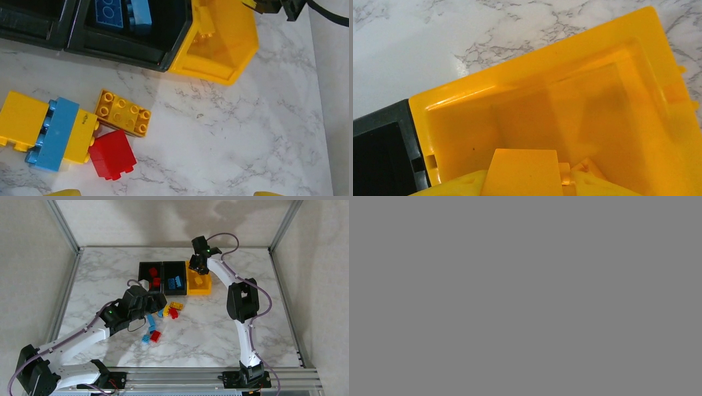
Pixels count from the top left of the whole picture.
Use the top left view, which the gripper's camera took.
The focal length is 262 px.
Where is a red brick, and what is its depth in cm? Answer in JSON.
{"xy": [112, 154], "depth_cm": 25.1}
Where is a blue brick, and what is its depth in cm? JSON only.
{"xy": [55, 134], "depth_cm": 22.3}
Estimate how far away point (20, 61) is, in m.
0.244
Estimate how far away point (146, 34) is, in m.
0.323
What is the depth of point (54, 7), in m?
0.231
